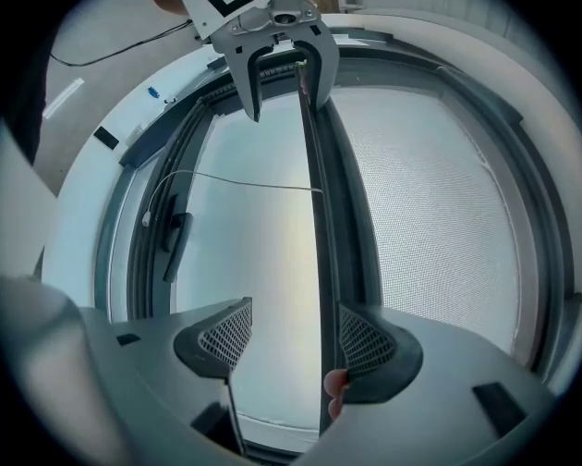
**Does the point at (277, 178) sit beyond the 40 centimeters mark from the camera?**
no

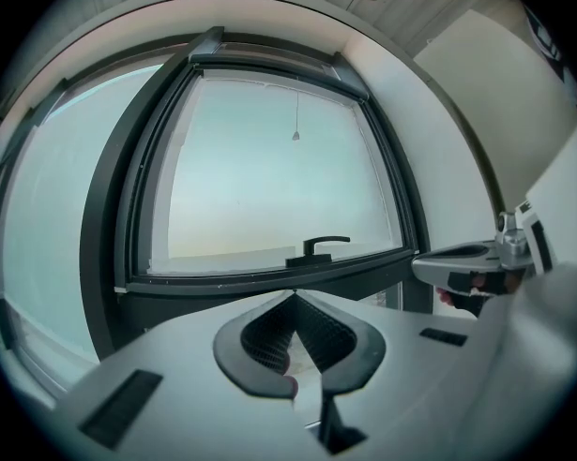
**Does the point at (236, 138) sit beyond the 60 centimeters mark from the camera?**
no

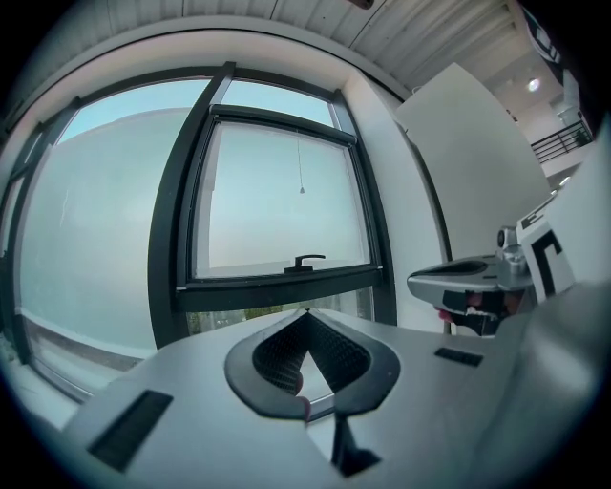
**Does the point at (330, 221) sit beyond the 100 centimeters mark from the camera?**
no

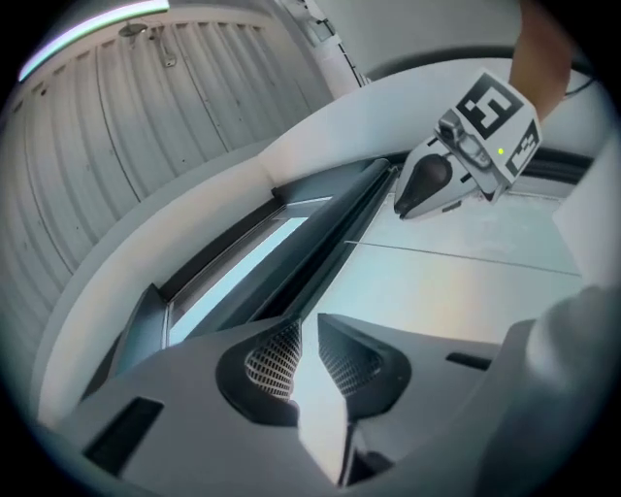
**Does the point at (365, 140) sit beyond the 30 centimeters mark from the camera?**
yes

